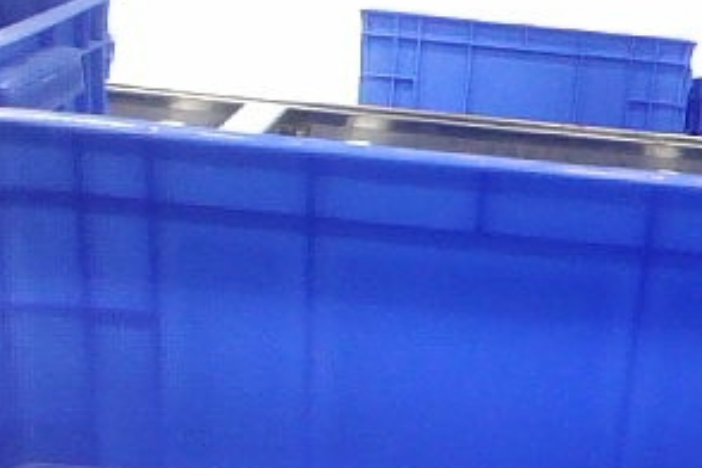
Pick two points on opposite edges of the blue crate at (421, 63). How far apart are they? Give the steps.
Physical size ~ 42.3 cm
Edge pixels: (362, 56), (687, 87)
Size in pixels = sqrt((687 - 362)**2 + (87 - 56)**2) = 326 px
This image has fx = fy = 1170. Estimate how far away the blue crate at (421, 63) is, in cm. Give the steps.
Depth = focal length * physical size / size in pixels = 1170 * 42.3 / 326 = 151.8 cm
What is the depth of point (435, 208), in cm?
47.8
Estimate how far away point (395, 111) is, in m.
1.16
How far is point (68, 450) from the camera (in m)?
0.52
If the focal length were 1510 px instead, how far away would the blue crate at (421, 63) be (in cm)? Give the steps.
Depth = focal length * physical size / size in pixels = 1510 * 42.3 / 326 = 195.9 cm
